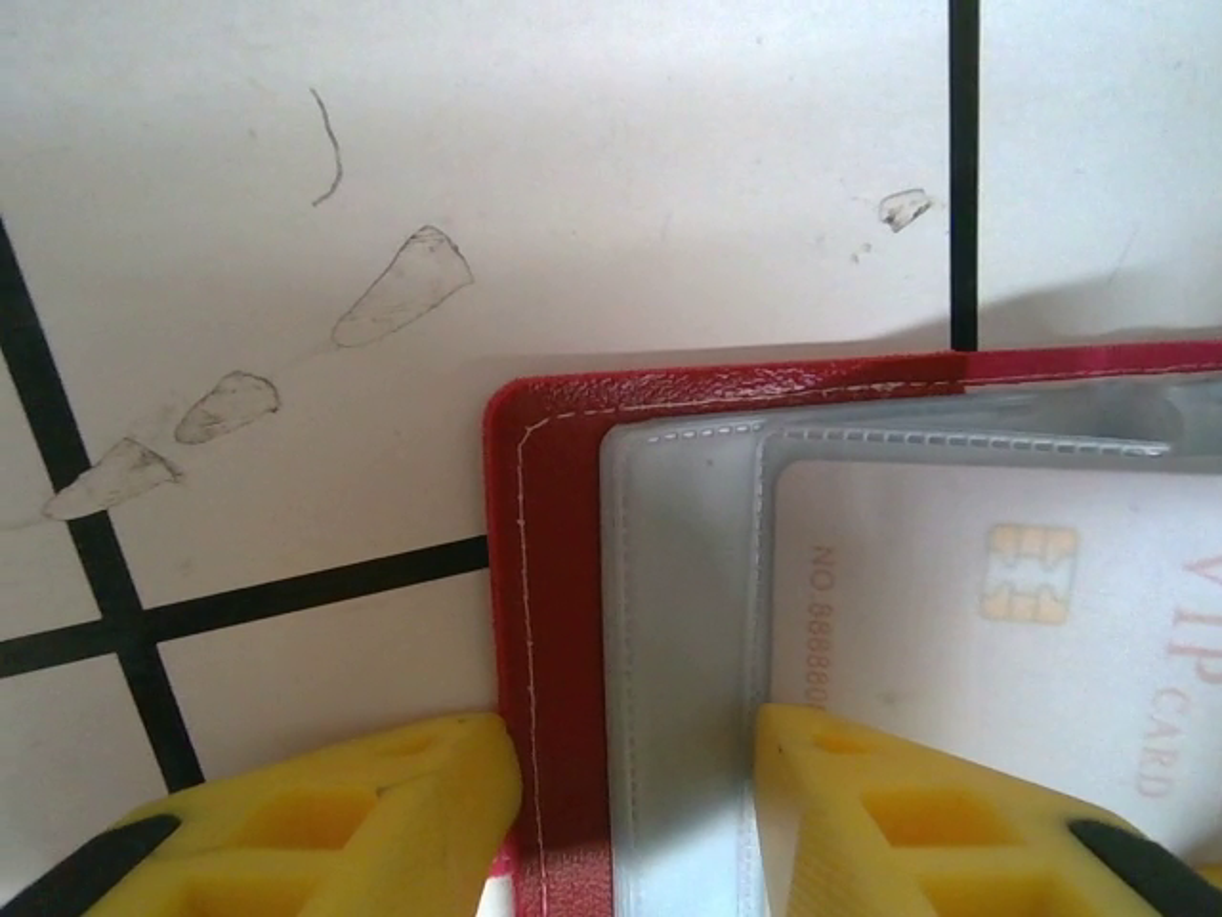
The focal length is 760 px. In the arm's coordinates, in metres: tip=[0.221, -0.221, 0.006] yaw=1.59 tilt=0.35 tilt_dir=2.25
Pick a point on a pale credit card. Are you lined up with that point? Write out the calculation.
Pale credit card: at (955, 631)
Going straight down, the gripper lands at: (618, 738)
Gap right in the image ≈ 0.035 m
Gap up in the image ≈ 0.017 m
Image right, in the arm's axes = (cos(yaw), sin(yaw)) = (cos(1.59), sin(1.59)) = (-0.019, 1.000)
Image up, in the arm's axes = (-sin(yaw), cos(yaw)) = (-1.000, -0.019)
Move = gap right * image right + gap up * image up = 0.035 * (-0.019, 1.000) + 0.017 * (-1.000, -0.019) = (-0.018, 0.035) m
New position = tip + move = (0.221, -0.221) + (-0.018, 0.035) = (0.203, -0.186) m
Distance to move = sqrt((-0.018)^2 + 0.035^2) = 0.039 m
Lined up (within 0.02 m)? 0.039 >= 0.02, so no
